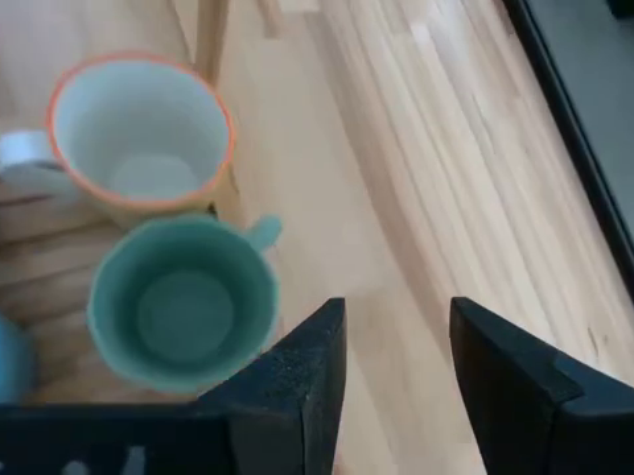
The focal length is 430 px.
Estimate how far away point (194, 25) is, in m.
0.36
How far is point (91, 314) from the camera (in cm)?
19.3
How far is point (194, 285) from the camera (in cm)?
30.3
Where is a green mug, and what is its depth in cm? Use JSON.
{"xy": [182, 305], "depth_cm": 29.7}
